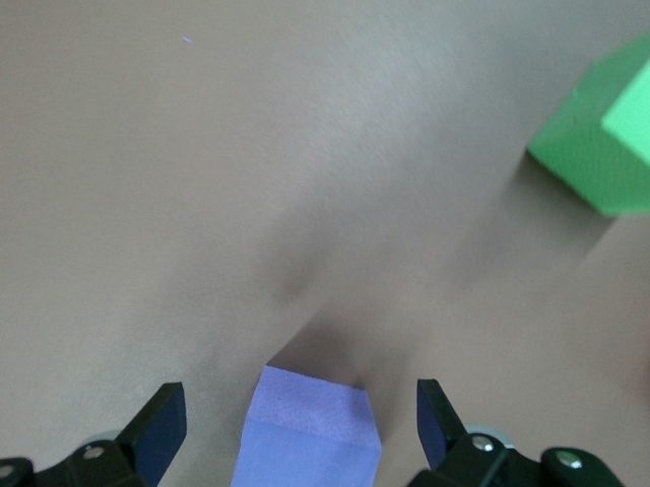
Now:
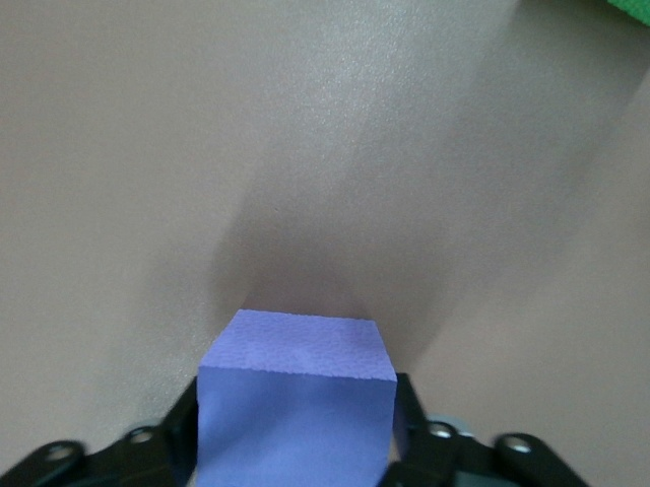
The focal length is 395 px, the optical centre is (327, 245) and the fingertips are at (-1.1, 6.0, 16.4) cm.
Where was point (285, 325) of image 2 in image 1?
[301, 386]
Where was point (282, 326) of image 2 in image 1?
[299, 387]
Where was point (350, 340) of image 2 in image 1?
[349, 408]
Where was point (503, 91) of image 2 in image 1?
[492, 239]
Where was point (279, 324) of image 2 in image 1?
[296, 385]
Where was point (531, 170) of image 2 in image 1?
[503, 298]
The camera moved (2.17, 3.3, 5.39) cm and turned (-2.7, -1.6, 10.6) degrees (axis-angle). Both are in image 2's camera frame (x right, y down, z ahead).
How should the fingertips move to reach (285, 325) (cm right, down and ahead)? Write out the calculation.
In image 1: (301, 386)
Lens distortion: small
Corrected for the turn = (301, 386) rotated by (2.7, 1.6, -10.6) degrees = (337, 367)
Shift in x = 337 - 285 = 52 px
Pixels from centre = 337 - 327 = 10 px
Depth = (focal length · move right - pixels from centre · move ahead) / shift = (395 · 2.17 - 10 · 5.39) / 52 = (857.15 - 53.9) / 52 = 803.25 / 52 = 15.4 cm
Right of the camera = (x - centre x) · depth / focal length = (285 - 327) · 15.4 / 395 = -1.6 cm
Down from the camera = (y - centre y) · depth / focal length = (325 - 245) · 15.4 / 395 = 3.1 cm
Offset = (right, down, depth) - fingertips = (-1.6, 3.1, 15.4) - (-1.1, 6.0, 16.4) = (-0.5, -2.9, -1.0) cm
Between the fingers? no
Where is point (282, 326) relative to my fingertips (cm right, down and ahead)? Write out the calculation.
In image 1: (299, 387)
Lens distortion: small
Corrected for the turn = (299, 387) rotated by (2.7, 1.6, -10.6) degrees = (335, 368)
Shift in x = 335 - 282 = 53 px
Pixels from centre = 335 - 327 = 8 px
Depth = (focal length · move right - pixels from centre · move ahead) / shift = (395 · 2.17 - 8 · 5.39) / 53 = (857.15 - 43.12) / 53 = 814.03 / 53 = 15.4 cm
Right of the camera = (x - centre x) · depth / focal length = (282 - 327) · 15.4 / 395 = -1.8 cm
Down from the camera = (y - centre y) · depth / focal length = (326 - 245) · 15.4 / 395 = 3.2 cm
Offset = (right, down, depth) - fingertips = (-1.8, 3.2, 15.4) - (-1.1, 6.0, 16.4) = (-0.7, -2.8, -1.0) cm
Between the fingers? no
